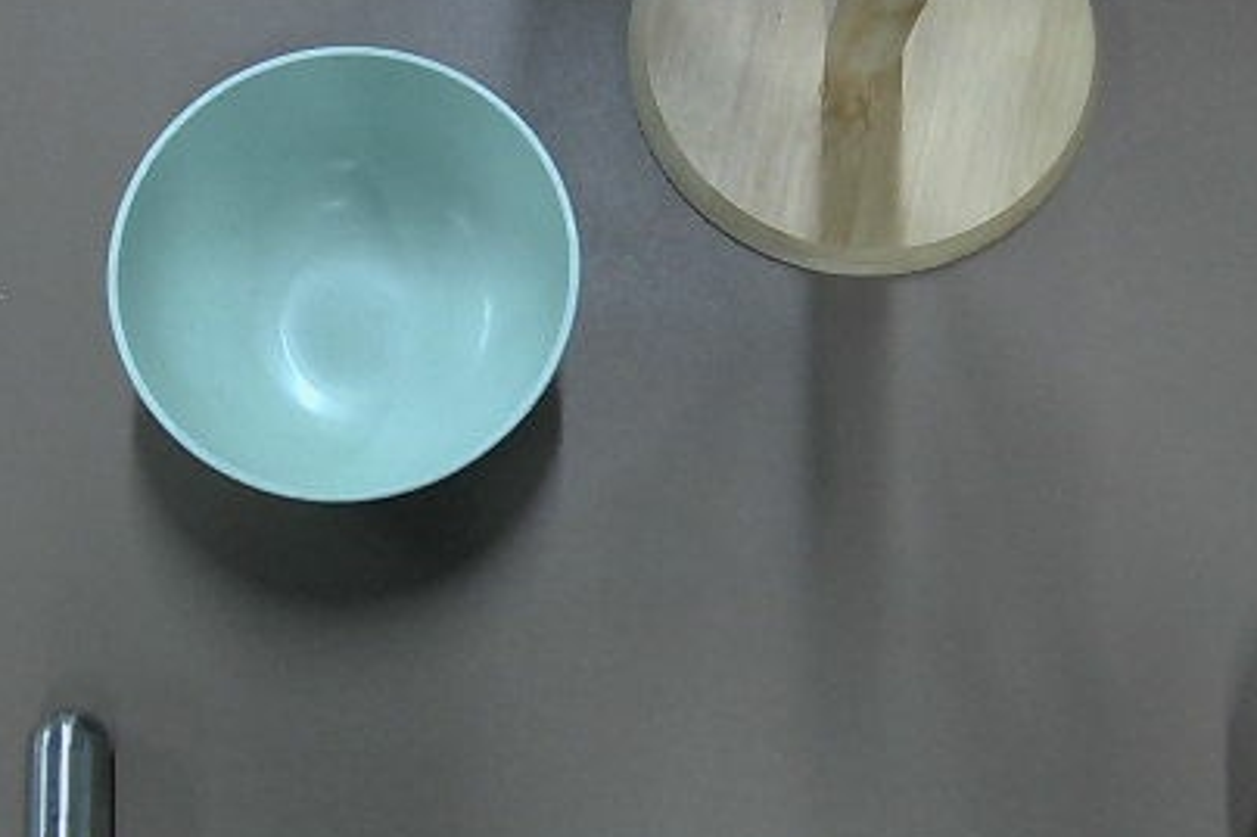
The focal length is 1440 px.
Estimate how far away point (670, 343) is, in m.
0.457
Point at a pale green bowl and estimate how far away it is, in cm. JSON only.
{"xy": [346, 238], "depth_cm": 45.8}
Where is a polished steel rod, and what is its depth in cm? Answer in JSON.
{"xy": [70, 804], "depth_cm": 42.1}
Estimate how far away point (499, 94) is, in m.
0.475
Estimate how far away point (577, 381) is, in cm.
45.6
